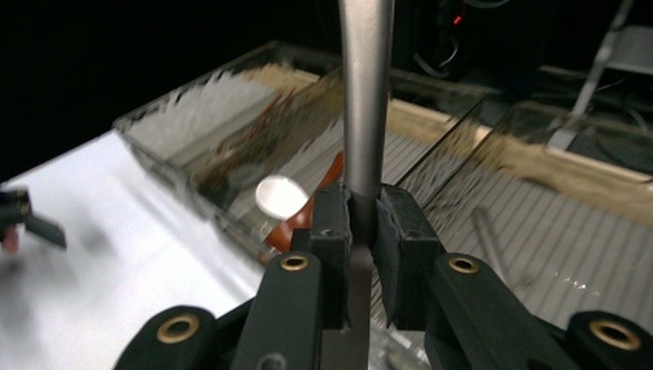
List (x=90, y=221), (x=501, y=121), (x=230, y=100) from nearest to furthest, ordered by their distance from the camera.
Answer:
(x=501, y=121)
(x=90, y=221)
(x=230, y=100)

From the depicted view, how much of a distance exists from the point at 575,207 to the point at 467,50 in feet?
5.018

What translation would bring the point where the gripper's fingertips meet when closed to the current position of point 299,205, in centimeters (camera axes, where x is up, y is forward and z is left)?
(-1.4, 22.7, 3.6)

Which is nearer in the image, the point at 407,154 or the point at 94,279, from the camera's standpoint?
the point at 94,279

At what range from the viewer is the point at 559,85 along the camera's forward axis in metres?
1.654

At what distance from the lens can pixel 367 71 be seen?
7.9 centimetres

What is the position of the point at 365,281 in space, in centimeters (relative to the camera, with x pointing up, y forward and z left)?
(-2.7, 9.5, -1.1)

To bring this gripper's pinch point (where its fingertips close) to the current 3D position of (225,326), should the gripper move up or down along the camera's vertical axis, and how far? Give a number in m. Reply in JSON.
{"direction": "down", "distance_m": 0.020}

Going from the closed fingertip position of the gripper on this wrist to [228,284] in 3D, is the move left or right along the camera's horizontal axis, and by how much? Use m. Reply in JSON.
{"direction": "left", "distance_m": 0.096}

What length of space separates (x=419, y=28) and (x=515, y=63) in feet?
1.410

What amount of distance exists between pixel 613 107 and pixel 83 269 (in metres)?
1.941

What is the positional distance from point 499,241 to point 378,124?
26.0 centimetres

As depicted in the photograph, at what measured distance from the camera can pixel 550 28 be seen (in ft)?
3.957

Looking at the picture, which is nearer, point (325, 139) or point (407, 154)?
point (407, 154)

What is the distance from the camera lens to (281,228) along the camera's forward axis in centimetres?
30.0

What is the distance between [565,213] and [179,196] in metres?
0.389

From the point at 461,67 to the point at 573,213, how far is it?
153.7 centimetres

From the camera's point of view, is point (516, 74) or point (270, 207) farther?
point (516, 74)

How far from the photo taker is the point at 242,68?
1.626 ft

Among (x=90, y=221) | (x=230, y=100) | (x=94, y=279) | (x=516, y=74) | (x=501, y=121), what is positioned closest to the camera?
(x=501, y=121)

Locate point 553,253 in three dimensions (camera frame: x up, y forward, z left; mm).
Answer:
(-58, 280, -191)

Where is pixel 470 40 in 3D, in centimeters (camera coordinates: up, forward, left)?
(67.9, 157.0, -68.0)

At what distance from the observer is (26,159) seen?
0.573 m

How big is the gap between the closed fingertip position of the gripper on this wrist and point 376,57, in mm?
50

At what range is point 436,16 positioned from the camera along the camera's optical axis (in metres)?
1.520

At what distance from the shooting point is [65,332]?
0.947 ft

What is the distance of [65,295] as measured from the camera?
0.318m
